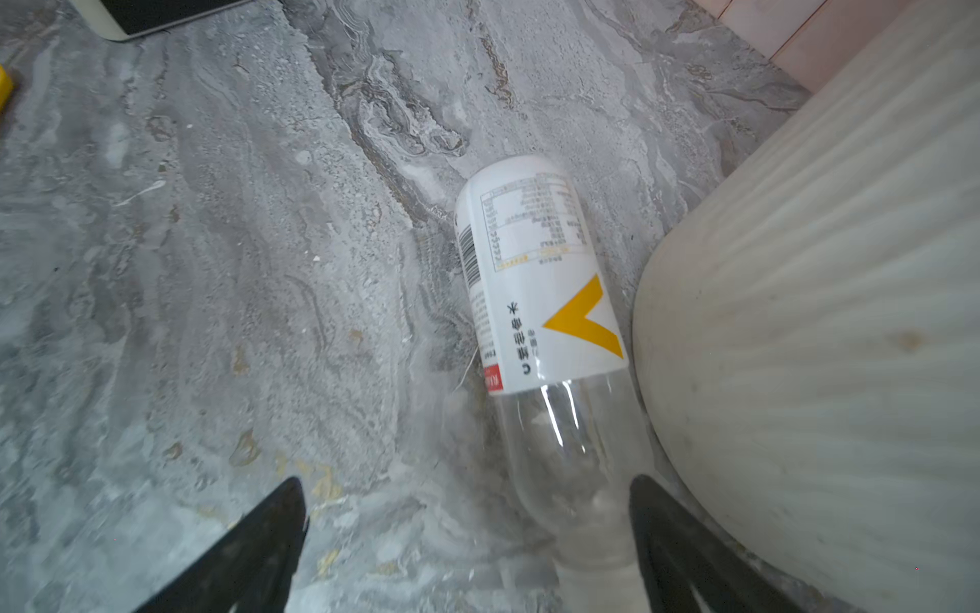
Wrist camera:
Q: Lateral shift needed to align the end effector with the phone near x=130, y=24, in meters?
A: Left 0.224 m
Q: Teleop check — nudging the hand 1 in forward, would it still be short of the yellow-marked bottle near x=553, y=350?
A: Yes
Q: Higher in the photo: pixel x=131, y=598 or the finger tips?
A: The finger tips
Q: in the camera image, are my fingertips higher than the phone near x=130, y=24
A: No
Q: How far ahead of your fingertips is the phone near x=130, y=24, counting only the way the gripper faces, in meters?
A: 0.228 m
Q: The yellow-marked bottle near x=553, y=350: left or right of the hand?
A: Right
